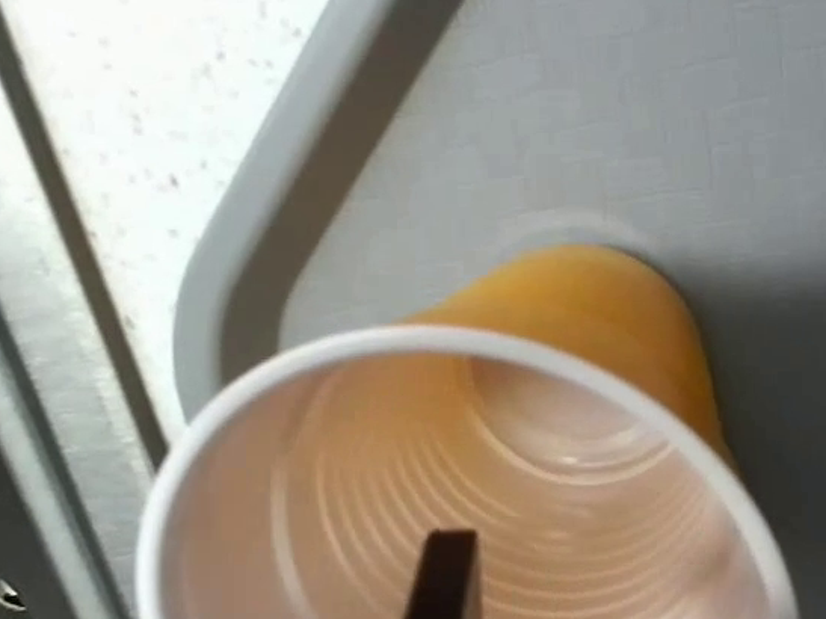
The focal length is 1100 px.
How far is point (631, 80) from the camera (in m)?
0.23
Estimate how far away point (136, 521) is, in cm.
29.3
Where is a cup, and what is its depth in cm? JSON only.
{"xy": [503, 415], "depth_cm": 25.2}
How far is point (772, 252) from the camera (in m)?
0.24
